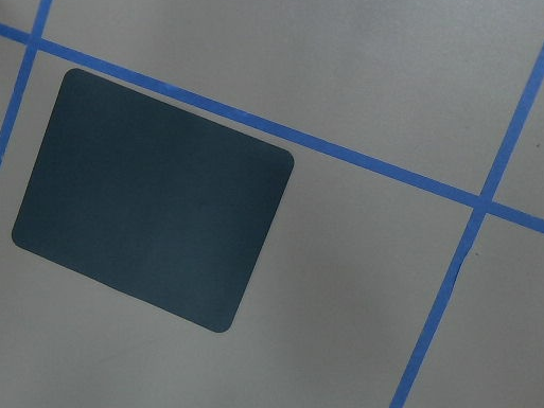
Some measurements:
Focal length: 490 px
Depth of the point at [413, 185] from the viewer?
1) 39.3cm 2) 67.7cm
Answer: 1)
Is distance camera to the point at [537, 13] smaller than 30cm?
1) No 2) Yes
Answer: 1)
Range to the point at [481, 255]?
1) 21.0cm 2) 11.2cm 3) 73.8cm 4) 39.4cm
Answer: 4)
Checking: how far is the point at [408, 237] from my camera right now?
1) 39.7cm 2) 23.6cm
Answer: 1)
